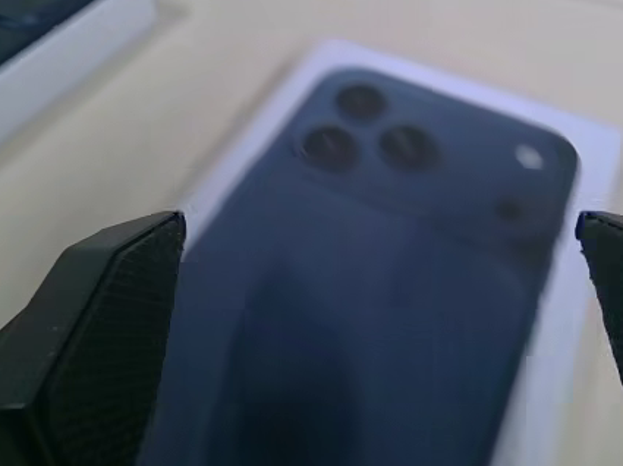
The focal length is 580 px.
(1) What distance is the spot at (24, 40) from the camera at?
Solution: Estimated at 0.183 m.
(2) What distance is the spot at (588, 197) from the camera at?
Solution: Estimated at 0.156 m.
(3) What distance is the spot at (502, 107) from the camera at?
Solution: Estimated at 0.176 m.
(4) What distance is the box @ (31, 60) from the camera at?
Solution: Estimated at 0.180 m.
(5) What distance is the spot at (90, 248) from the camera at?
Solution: Estimated at 0.079 m.
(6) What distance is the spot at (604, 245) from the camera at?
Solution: Estimated at 0.094 m.
